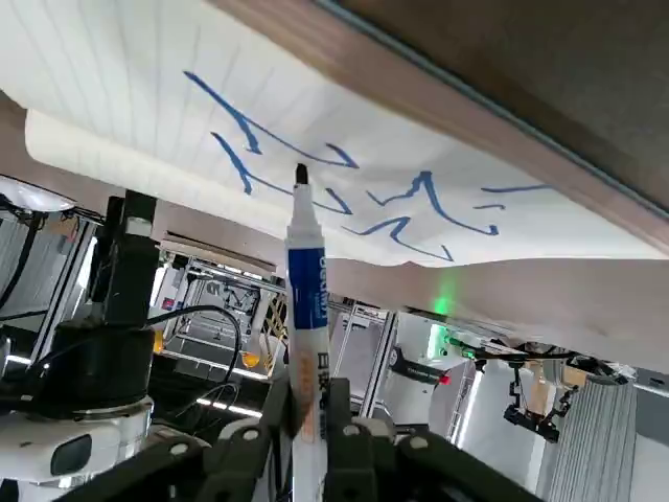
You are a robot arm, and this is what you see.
Relative to the camera, the marker located at (304, 304) sits at a depth of 0.130 m.
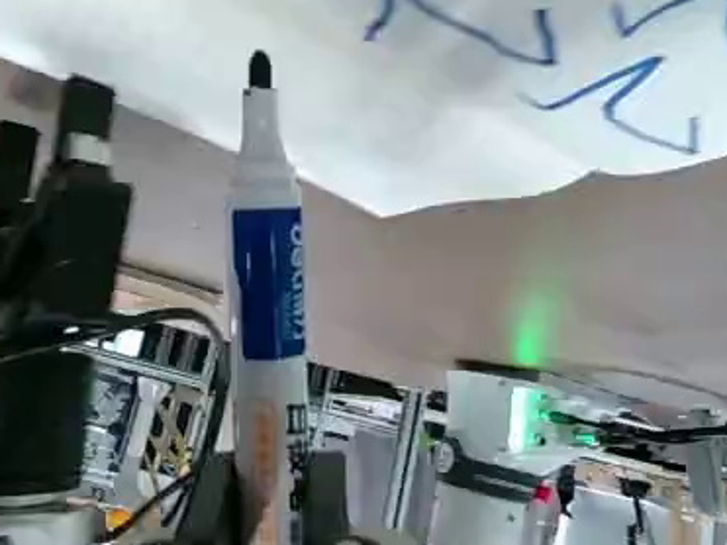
Relative to the camera, the marker located at (263, 273) sits at a depth of 0.133 m.
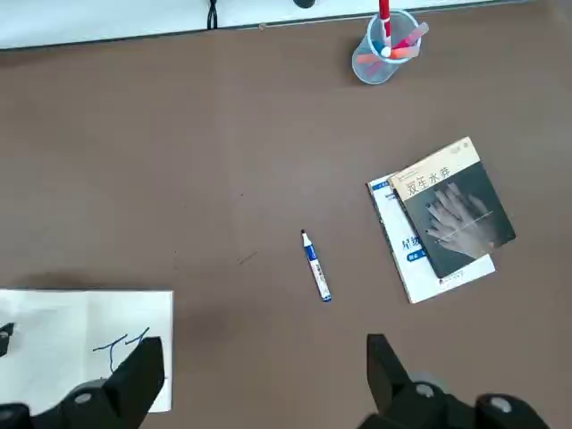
Relative to the camera, the marker located at (315, 266) sits at a depth of 0.622 m.
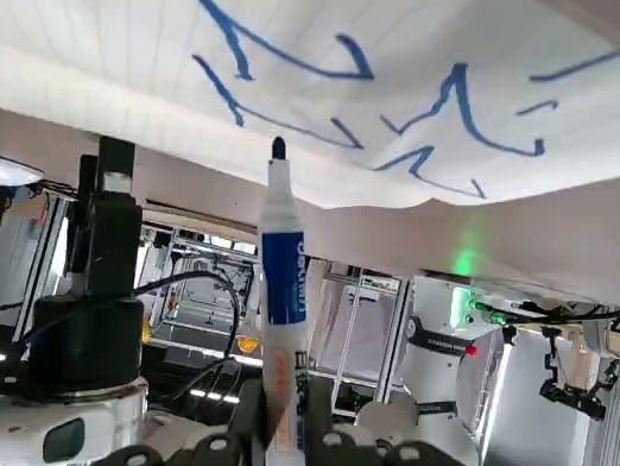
Relative to the camera, the marker located at (280, 270) sits at a depth of 0.131 m.
